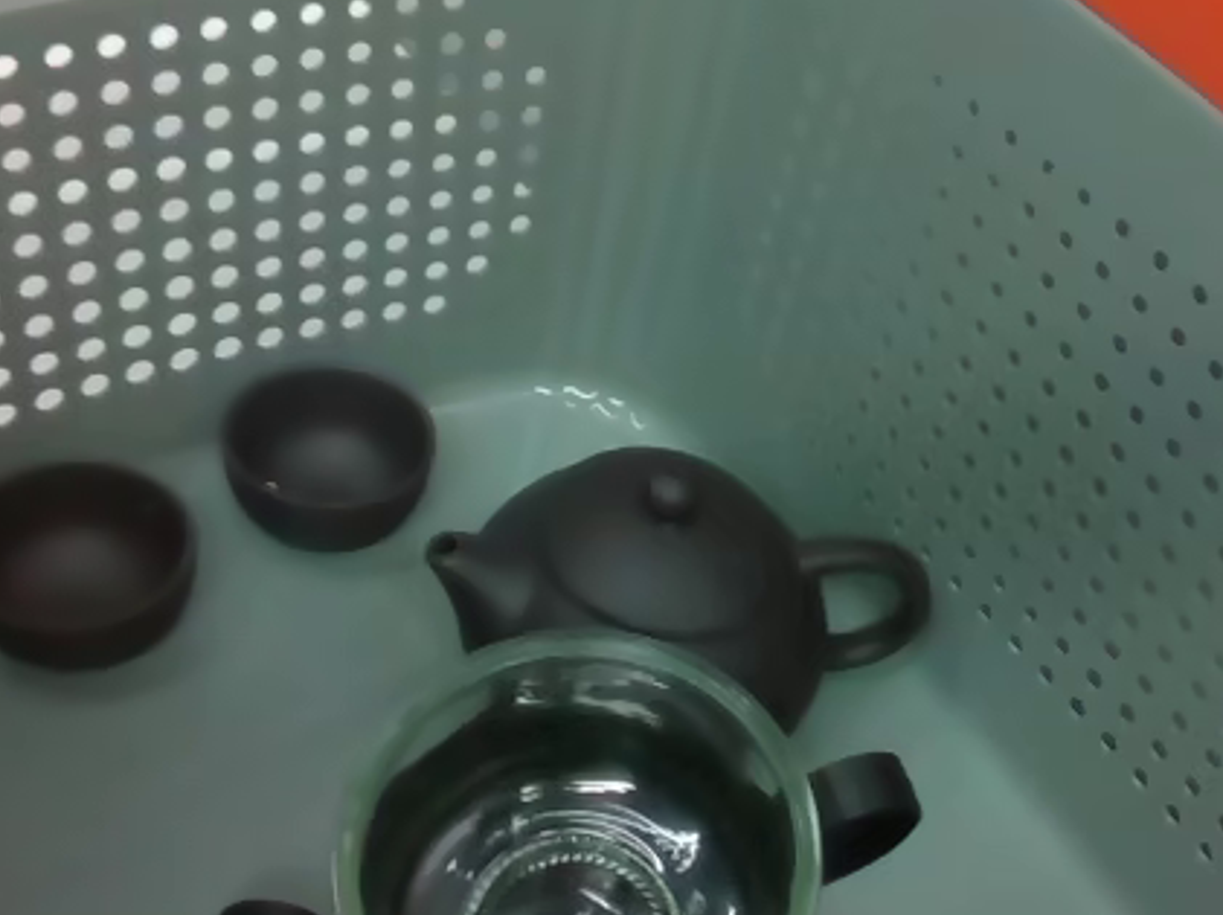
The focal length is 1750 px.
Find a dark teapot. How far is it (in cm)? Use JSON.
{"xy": [649, 544], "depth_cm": 37.5}
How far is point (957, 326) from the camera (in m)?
0.379
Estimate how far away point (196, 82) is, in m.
0.346
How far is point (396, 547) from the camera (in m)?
0.419
